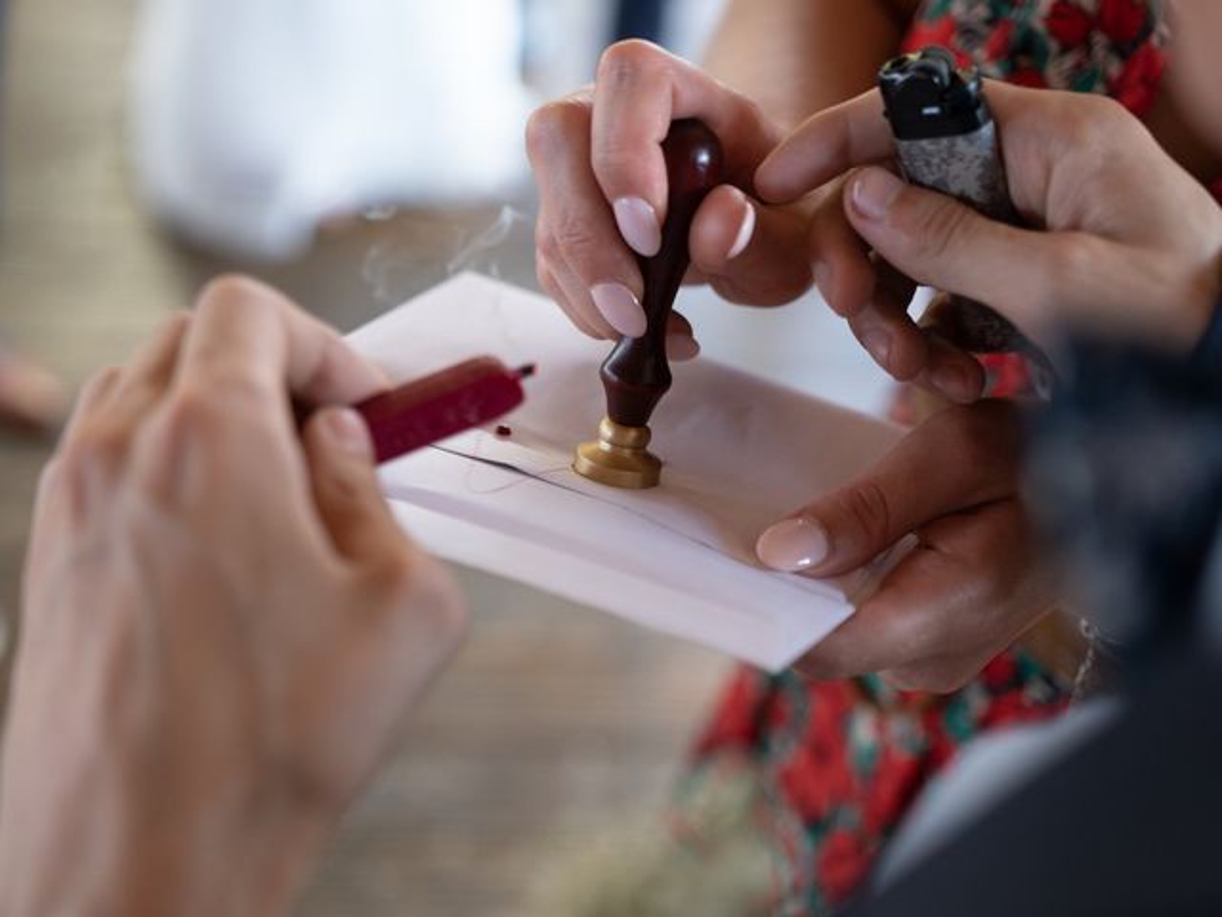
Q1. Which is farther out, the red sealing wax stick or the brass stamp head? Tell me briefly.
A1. the brass stamp head

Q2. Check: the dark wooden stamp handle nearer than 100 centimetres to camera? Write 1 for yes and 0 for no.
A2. 1

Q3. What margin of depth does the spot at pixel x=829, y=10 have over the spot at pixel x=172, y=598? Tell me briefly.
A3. Something like 31.7 centimetres.

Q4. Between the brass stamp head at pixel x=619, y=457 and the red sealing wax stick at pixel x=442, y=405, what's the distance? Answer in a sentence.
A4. They're about 10.4 centimetres apart.

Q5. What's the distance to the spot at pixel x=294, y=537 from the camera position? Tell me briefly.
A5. Close to 49.5 centimetres.

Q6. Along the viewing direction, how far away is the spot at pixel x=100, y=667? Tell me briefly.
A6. 49.1 centimetres from the camera.

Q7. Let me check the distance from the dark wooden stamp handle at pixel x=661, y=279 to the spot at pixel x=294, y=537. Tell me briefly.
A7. Looks like 18.8 centimetres.

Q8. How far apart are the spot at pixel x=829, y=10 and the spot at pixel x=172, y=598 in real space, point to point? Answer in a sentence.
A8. It's about 39.6 centimetres.

